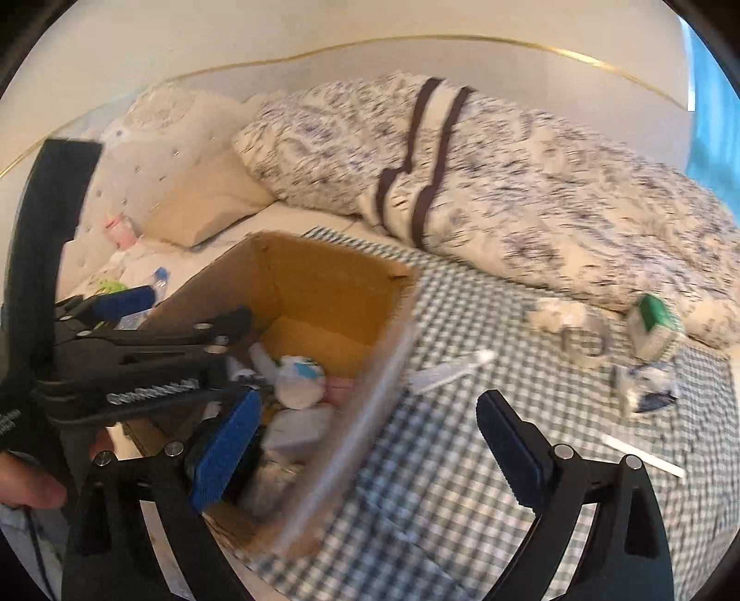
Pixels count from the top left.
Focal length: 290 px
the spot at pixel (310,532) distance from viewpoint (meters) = 0.177
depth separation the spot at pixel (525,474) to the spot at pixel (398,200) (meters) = 0.453
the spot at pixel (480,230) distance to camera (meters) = 0.466
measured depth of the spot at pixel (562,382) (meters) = 0.314
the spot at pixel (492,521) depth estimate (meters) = 0.206
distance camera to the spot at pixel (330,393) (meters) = 0.319
